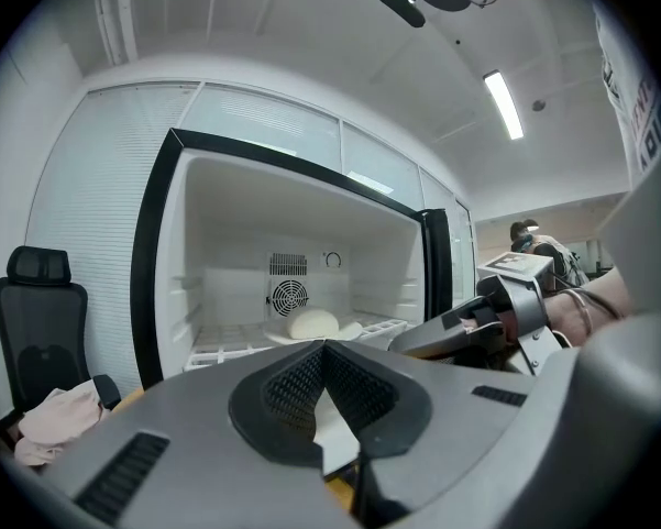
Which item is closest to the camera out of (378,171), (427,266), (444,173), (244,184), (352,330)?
(244,184)

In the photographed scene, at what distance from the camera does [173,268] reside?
102 millimetres

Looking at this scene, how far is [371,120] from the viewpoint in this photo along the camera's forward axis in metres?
1.31

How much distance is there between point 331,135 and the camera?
1.05 m

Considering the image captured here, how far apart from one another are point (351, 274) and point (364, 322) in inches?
6.16

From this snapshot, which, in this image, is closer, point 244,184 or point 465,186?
point 244,184

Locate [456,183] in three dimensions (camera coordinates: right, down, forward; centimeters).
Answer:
(222.6, -141.0, 233.5)

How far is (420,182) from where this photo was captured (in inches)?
63.86

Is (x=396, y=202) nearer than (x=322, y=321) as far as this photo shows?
No

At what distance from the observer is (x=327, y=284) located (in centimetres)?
40.5

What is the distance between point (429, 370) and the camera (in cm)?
6.4

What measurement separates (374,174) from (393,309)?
1.24m

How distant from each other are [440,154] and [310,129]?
2398mm

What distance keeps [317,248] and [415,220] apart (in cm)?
22.3

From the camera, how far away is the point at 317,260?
395 millimetres

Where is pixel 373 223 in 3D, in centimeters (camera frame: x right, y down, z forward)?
(7.5, -7.1, 28.0)

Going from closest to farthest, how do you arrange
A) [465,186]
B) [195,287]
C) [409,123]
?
[195,287]
[409,123]
[465,186]

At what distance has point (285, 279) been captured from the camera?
34.1 centimetres

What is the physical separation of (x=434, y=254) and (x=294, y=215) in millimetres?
256

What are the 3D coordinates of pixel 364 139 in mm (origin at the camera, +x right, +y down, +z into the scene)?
(305, -1089, 1222)

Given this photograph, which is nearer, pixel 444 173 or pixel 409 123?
pixel 409 123

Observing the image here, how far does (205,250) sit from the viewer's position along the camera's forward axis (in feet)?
0.80

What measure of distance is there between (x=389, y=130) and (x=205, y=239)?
2.04 meters
